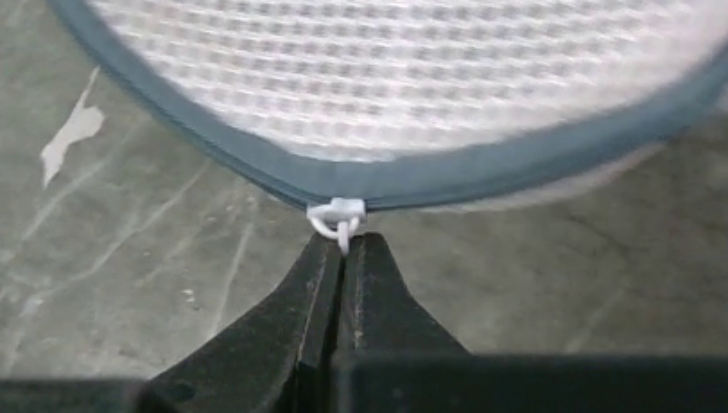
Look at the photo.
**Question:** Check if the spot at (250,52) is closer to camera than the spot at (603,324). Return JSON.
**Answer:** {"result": true}

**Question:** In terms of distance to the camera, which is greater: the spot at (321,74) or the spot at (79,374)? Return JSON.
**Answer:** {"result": "spot at (79,374)"}

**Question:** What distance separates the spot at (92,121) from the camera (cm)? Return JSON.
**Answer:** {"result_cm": 28}

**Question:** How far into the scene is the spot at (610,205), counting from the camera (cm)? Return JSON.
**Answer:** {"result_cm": 24}

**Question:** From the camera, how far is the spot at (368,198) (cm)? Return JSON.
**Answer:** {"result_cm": 13}

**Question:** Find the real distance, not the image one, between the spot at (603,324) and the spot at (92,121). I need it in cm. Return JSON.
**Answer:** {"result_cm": 19}

